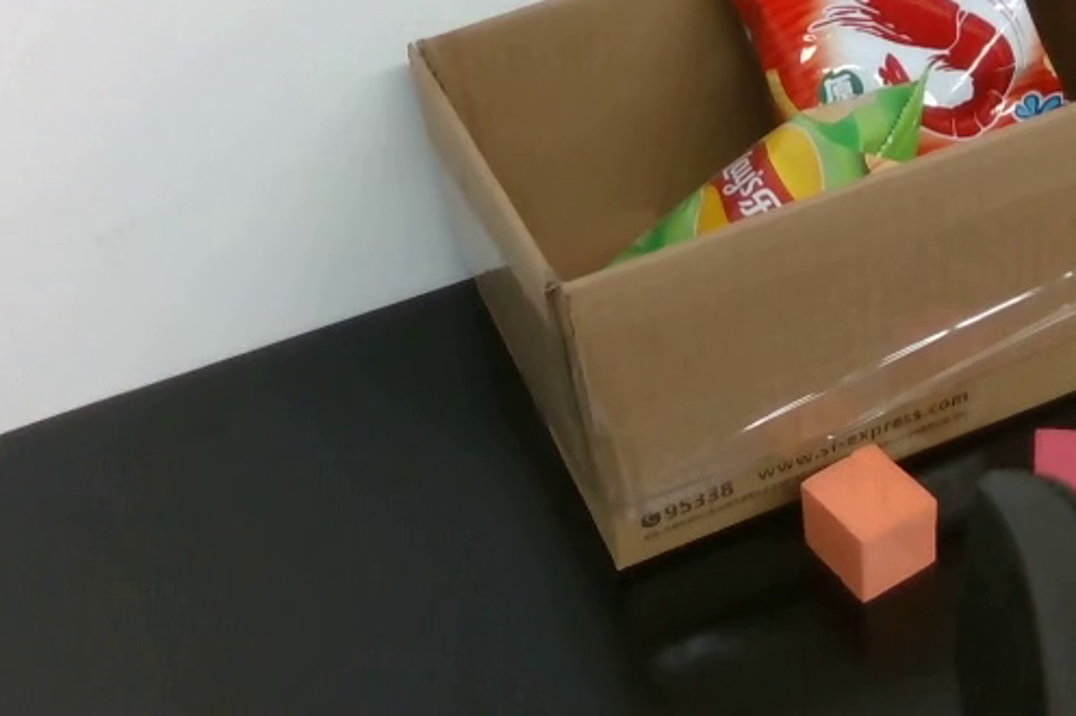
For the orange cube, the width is 5.0 cm.
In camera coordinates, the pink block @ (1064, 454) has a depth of 51.8 cm.
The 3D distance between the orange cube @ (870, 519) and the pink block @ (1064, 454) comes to 8.8 cm.
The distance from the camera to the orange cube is 49.2 cm.
